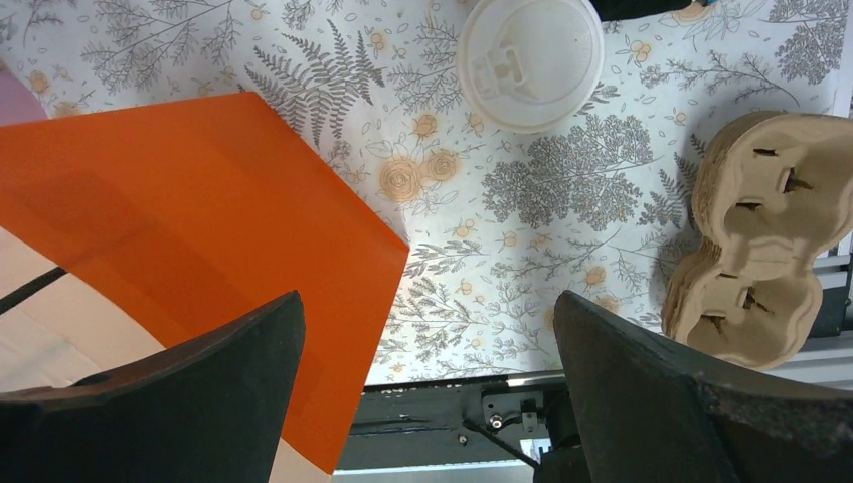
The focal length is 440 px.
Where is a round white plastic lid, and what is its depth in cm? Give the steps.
Position in the image: (531, 40)
Edge pixels: (457, 66), (602, 66)
Span in pixels = 602 - 457 = 145 px
Actual span ≈ 8.7 cm
Depth = focal length · actual span / span in pixels = 440 · 8.7 / 145 = 26.4 cm
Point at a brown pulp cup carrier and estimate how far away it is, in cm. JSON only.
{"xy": [774, 183], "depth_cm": 35.3}
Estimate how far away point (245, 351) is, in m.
0.10
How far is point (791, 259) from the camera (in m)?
0.34
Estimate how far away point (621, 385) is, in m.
0.10
